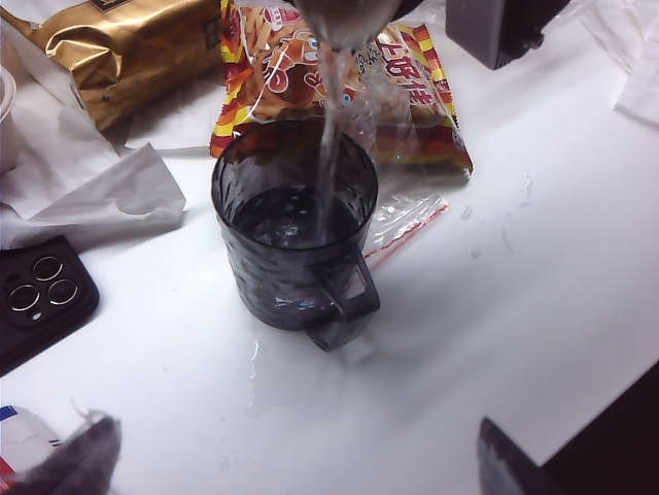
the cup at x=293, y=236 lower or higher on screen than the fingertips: Higher.
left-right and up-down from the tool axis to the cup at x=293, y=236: 0.019 metres to the left, then 0.048 metres down.
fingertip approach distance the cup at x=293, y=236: 0.179 metres.
